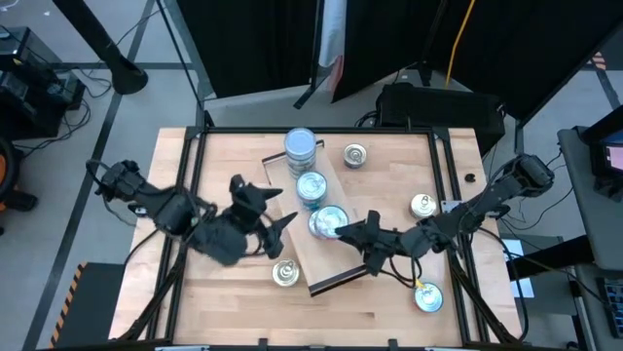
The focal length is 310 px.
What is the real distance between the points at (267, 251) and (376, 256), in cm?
26.6
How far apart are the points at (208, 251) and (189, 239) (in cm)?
5.7
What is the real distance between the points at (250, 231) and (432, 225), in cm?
41.9
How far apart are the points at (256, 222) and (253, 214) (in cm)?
3.9
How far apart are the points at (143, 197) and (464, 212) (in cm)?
66.3
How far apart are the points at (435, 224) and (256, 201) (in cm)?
42.8
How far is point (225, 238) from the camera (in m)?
0.48
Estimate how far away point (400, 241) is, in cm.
72.0
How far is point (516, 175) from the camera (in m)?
0.71
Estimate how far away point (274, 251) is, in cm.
56.4
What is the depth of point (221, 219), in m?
0.57
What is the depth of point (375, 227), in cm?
67.6
